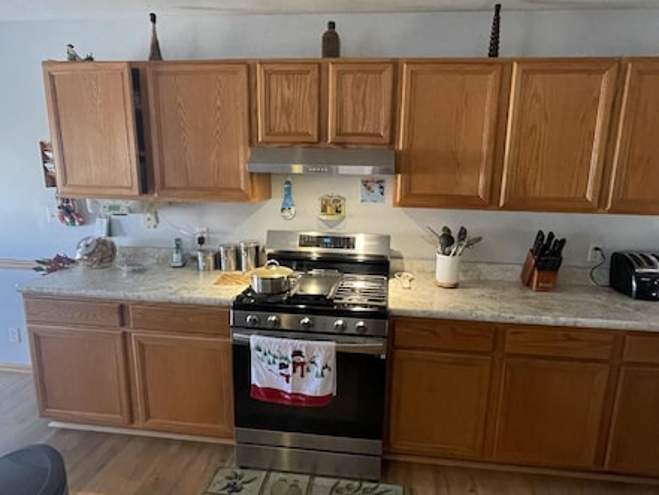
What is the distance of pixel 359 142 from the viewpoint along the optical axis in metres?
2.27

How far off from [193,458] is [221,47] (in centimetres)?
240

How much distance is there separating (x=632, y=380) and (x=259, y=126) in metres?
2.29

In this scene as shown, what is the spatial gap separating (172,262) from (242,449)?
1.24 m

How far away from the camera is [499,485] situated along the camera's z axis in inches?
85.0

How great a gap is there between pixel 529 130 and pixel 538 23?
2.27 feet

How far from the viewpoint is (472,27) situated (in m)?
2.36

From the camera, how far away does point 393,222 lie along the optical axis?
2.61 meters

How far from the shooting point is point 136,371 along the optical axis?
2.38 metres

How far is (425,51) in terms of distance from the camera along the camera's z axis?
2.42m

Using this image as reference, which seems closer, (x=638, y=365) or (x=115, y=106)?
(x=638, y=365)

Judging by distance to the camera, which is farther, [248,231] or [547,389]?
[248,231]

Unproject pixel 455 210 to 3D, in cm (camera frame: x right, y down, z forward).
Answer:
(76, -23, 249)

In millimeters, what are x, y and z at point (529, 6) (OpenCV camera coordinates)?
(1090, -1307, 2226)

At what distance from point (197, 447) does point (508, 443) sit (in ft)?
5.59

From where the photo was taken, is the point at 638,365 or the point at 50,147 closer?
the point at 638,365

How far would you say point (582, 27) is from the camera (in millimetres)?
2270

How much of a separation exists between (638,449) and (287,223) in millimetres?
2254

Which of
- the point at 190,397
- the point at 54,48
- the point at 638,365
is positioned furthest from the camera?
the point at 54,48

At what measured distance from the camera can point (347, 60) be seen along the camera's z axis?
218cm

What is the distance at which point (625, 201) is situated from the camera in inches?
83.7

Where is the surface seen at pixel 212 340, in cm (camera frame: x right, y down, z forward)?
(-61, 49, 226)

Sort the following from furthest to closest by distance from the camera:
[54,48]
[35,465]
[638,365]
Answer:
[54,48], [638,365], [35,465]
